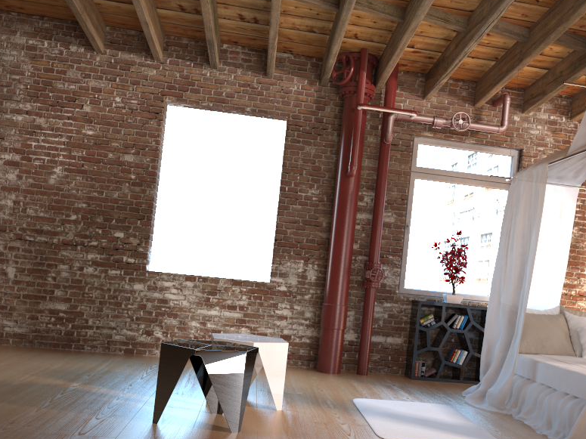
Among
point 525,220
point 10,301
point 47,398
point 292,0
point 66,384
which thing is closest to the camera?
point 47,398

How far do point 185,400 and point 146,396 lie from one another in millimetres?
295

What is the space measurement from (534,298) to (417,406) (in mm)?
1657

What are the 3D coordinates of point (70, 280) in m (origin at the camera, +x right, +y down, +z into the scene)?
(-2.26, 0.64, 7.10)

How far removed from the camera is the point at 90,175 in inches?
284

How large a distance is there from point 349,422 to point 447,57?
12.7 feet

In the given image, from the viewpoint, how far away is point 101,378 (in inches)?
216

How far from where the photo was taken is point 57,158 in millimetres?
7196

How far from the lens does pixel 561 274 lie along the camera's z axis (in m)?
6.12

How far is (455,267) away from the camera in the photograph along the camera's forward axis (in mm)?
7245

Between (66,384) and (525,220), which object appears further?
(525,220)

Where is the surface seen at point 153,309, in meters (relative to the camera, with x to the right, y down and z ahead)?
(-1.44, 0.95, 7.12)

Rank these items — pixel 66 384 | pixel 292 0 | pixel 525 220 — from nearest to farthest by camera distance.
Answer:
pixel 66 384 < pixel 525 220 < pixel 292 0

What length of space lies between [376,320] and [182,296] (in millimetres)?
2091

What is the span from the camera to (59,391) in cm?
485

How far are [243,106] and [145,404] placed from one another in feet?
12.2

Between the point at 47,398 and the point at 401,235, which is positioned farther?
the point at 401,235

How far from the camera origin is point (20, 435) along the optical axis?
3581 mm

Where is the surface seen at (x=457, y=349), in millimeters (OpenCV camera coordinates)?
(1768, 1398, 6977)

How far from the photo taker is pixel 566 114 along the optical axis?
24.8 feet

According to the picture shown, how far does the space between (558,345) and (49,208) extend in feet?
17.0

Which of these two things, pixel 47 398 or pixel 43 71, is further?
pixel 43 71

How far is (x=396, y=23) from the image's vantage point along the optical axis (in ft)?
20.8
